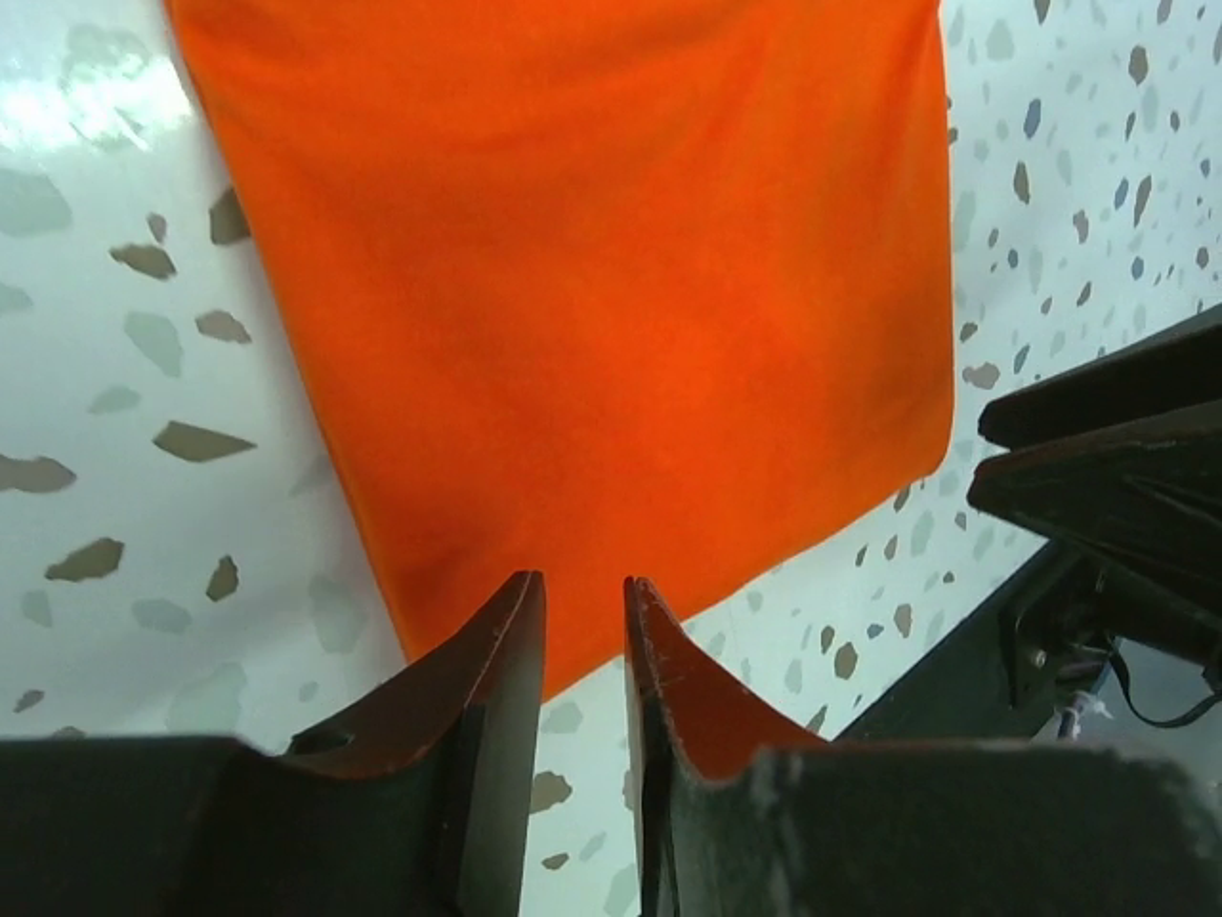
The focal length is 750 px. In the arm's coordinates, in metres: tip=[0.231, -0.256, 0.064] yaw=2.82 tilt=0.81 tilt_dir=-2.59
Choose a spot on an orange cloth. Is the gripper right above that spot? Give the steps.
Orange cloth: at (608, 256)
Going straight down, the gripper lands at: (487, 526)
Offset right in the picture ≈ 0.035 m
Offset up in the picture ≈ 0.065 m
Picture right, in the arm's axes = (cos(yaw), sin(yaw)) = (cos(2.82), sin(2.82)) = (-0.949, 0.316)
Picture up, in the arm's axes = (-sin(yaw), cos(yaw)) = (-0.316, -0.949)
Move = offset right * picture right + offset up * picture up = 0.035 * (-0.949, 0.316) + 0.065 * (-0.316, -0.949) = (-0.054, -0.051) m
Goal = tip + move = (0.231, -0.256) + (-0.054, -0.051) = (0.177, -0.307) m
Distance to move = sqrt((-0.054)^2 + (-0.051)^2) = 0.074 m
Lined up (within 0.02 m)? 0.074 >= 0.02, so no
